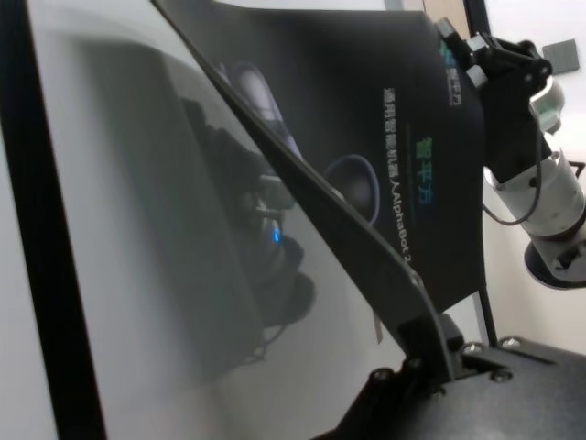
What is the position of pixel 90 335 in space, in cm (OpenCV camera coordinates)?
(-6.3, 3.1, 16.6)

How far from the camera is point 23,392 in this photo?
0.463 feet

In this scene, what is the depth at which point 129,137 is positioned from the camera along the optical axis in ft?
0.645

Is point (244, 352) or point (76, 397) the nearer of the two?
point (76, 397)

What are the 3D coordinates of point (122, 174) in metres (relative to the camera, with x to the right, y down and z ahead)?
(-0.061, -0.019, 0.189)

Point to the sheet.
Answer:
[366,137]

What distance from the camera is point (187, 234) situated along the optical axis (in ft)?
0.720

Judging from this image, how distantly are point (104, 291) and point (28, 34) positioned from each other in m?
0.079

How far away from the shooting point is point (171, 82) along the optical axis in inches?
8.88

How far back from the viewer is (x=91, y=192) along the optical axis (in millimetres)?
174

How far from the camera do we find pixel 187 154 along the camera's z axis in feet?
0.753

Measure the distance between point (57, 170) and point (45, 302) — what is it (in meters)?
0.039

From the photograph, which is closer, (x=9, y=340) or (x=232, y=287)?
(x=9, y=340)

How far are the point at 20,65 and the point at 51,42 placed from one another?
0.016 m

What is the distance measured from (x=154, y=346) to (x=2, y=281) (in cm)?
6.2

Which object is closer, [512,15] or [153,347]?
[153,347]

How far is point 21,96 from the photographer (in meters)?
0.156

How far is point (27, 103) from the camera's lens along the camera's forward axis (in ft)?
0.517
